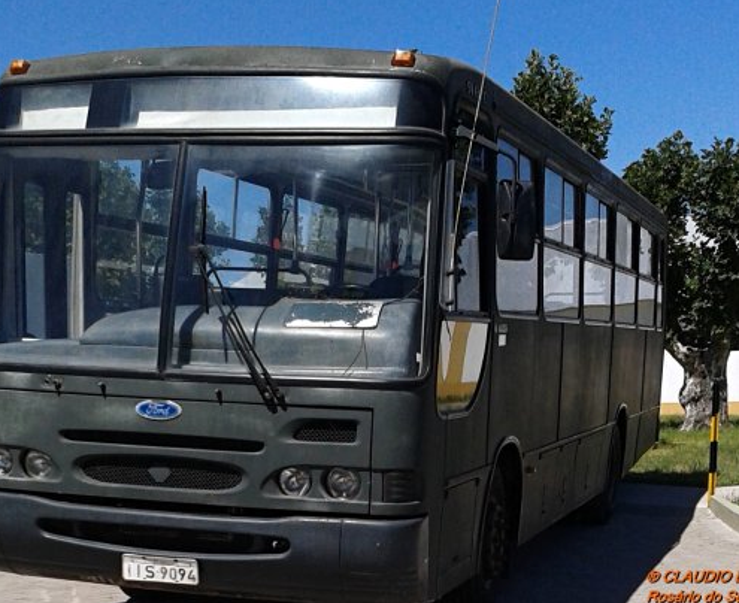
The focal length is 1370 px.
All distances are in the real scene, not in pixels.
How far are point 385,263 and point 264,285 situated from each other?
0.61 m

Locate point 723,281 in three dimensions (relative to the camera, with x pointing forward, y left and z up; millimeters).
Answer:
(24708, -6324, 361)

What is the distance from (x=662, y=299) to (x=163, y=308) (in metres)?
10.8

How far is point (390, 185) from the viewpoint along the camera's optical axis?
22.4ft

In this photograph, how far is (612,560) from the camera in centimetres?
1103

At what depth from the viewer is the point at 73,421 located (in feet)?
22.6

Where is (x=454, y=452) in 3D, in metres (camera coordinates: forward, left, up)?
(7.12, -0.44, -0.79)

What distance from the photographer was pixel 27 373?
22.9ft

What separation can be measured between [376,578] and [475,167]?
2373 millimetres

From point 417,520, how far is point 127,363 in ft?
5.38

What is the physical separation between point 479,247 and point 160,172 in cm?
194

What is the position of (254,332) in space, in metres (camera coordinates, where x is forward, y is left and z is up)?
(6.71, 0.56, -0.15)

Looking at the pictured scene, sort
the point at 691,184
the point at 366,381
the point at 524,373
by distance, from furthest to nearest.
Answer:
the point at 691,184 > the point at 524,373 > the point at 366,381

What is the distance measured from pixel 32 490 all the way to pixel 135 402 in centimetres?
77

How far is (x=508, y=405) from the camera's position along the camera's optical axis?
839cm

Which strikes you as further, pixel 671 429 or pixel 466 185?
pixel 671 429

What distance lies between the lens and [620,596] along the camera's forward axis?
9426 mm

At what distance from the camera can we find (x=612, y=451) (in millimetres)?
13040

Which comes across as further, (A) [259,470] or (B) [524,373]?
(B) [524,373]

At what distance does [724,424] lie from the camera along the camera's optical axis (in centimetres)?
2627

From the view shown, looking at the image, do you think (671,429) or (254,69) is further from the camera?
(671,429)

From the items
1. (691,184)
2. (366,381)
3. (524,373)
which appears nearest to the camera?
(366,381)

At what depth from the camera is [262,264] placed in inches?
270
